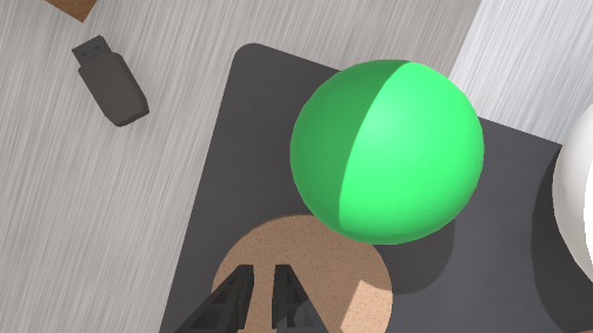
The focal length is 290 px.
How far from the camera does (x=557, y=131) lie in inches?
5.94

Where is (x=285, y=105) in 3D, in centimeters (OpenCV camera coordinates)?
(-0.5, -2.9, 13.8)

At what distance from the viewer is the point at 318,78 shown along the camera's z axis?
13.8cm

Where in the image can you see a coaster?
[328,280]

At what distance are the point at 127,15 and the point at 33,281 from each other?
137 mm

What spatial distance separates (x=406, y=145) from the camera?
7.6 cm

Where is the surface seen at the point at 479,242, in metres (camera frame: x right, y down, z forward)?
(0.097, 0.041, 0.151)

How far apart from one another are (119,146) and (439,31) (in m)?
0.164

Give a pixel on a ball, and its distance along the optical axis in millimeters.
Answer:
(387, 152), 76 millimeters

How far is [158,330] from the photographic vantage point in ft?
0.479

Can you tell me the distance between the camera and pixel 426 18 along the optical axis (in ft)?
0.462

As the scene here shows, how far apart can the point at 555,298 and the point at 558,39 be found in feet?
0.449

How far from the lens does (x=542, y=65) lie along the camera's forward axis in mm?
147

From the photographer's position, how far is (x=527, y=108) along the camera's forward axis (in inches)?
5.85

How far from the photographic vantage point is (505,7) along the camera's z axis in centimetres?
14.3

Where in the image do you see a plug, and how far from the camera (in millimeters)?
[111,82], 124 millimeters
